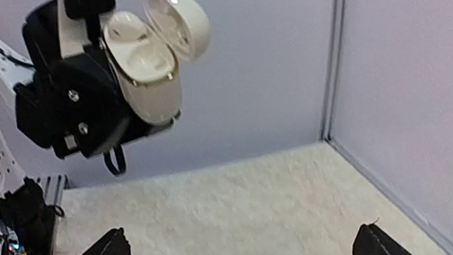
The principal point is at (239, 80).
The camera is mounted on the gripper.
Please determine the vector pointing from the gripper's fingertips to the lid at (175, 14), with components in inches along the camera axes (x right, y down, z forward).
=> [-1.1, -3.1, 1.3]
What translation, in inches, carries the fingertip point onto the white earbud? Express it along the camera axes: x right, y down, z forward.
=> [-2.0, -3.0, 1.6]
